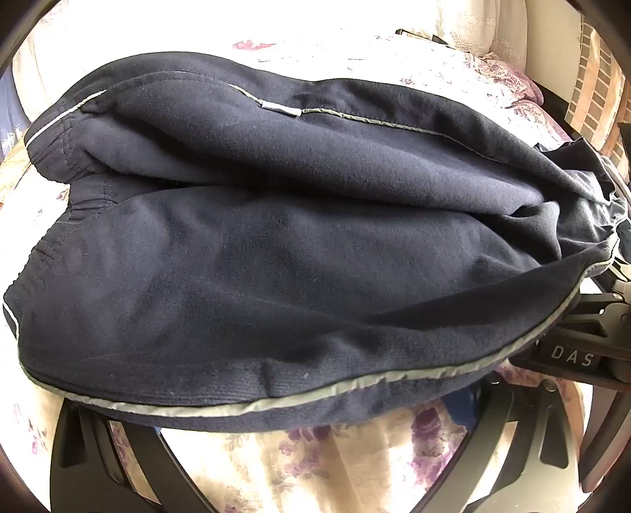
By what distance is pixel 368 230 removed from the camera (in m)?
0.124

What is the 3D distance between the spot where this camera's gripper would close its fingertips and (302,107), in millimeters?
139

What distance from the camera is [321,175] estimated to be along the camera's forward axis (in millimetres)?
122

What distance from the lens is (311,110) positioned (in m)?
0.141

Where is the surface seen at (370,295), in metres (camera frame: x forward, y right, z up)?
(0.104, 0.025, -0.016)

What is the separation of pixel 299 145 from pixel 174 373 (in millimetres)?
116

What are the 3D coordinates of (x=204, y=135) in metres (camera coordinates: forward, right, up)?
(0.103, -0.056, 0.063)

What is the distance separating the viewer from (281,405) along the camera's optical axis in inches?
2.66

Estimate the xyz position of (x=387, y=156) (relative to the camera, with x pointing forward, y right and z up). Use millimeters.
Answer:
(122, 41, 57)

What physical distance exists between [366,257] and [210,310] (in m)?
0.077

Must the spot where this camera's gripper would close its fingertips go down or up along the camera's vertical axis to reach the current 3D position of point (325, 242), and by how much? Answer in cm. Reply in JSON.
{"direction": "up", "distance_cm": 4.3}

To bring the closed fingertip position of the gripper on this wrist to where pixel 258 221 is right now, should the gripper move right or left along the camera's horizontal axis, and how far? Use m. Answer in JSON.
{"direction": "left", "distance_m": 0.029}

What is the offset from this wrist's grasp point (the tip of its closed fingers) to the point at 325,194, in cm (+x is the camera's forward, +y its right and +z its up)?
(1.0, 0.7, 7.3)

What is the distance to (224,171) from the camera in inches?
5.18

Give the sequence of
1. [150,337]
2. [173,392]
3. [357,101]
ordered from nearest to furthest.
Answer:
[173,392], [150,337], [357,101]

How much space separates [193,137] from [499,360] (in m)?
0.175

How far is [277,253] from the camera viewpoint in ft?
0.383

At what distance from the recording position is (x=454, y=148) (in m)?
0.143

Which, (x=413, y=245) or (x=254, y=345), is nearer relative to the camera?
(x=254, y=345)

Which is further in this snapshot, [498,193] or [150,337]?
[498,193]

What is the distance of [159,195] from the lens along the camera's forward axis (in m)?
0.131

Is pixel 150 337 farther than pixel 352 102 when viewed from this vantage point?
No

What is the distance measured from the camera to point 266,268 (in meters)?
0.113

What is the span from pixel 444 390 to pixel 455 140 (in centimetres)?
16.3

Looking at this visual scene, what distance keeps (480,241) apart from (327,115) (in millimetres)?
127

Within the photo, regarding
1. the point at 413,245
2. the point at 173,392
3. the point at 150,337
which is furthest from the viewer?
the point at 413,245

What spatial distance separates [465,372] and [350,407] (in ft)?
0.148
